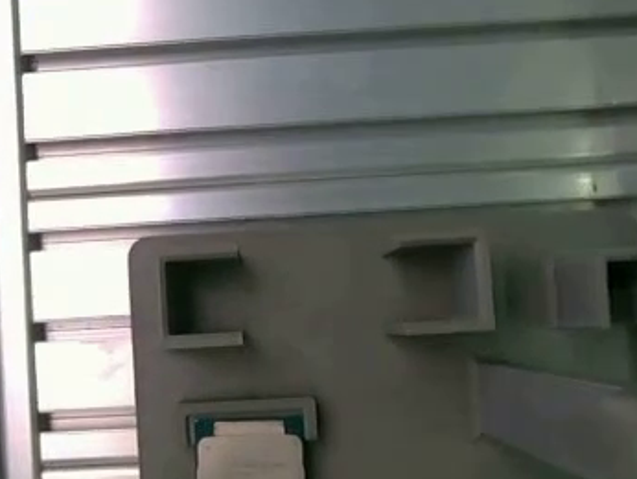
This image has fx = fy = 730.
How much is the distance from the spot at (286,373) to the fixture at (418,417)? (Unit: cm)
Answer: 5.9 centimetres.
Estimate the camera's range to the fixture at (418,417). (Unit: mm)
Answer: 313 millimetres.
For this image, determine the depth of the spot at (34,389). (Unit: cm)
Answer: 30.4 centimetres.
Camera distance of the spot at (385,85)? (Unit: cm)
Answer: 33.3 centimetres.
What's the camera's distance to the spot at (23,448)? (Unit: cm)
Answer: 29.9 centimetres.
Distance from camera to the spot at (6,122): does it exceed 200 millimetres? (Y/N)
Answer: Y.
